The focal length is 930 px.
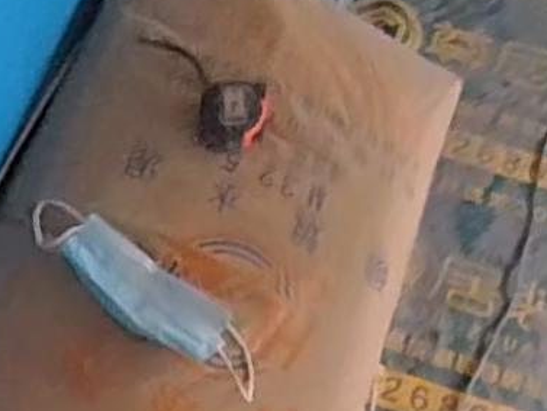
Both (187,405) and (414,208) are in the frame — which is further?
(414,208)

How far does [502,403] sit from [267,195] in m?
0.805

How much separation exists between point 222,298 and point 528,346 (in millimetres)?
868

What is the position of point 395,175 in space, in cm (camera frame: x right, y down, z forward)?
(12.5, -3.1, 97.0)

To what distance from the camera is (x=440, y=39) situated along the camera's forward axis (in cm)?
189.4

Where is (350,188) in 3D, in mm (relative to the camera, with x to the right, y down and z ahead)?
(77, -17, 940)

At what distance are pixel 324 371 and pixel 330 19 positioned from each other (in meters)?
0.381

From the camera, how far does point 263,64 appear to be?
96.5 centimetres

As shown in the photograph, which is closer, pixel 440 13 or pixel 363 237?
pixel 363 237

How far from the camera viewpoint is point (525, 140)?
5.722ft

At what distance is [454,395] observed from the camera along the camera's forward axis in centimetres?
152.7

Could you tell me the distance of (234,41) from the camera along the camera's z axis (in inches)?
38.11

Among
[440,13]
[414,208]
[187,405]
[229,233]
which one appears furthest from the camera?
[440,13]

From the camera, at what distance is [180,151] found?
909mm

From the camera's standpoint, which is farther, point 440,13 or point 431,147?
point 440,13

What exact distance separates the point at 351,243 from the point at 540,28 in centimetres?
119.1

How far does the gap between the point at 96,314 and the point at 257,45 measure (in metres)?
0.331

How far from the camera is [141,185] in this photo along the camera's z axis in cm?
89.6

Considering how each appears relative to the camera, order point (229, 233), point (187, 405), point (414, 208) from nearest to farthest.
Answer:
point (187, 405) < point (229, 233) < point (414, 208)

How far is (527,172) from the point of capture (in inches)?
67.41

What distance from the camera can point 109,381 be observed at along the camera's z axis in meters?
0.799

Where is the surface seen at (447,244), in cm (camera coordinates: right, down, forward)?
(29.6, 6.8, 160.1)

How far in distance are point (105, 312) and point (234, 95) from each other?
0.242m
